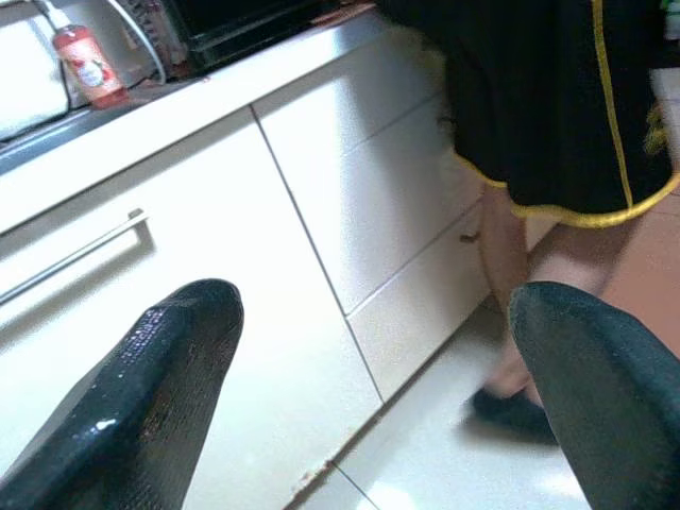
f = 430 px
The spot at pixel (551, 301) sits 3.4 in from the camera.
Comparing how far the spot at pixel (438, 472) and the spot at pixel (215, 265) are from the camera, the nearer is the spot at pixel (215, 265).
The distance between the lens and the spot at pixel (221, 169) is 19.2 in.
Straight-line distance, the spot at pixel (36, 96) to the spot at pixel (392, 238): 23.7 in.
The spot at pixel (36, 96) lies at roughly 26.5 in from the camera.
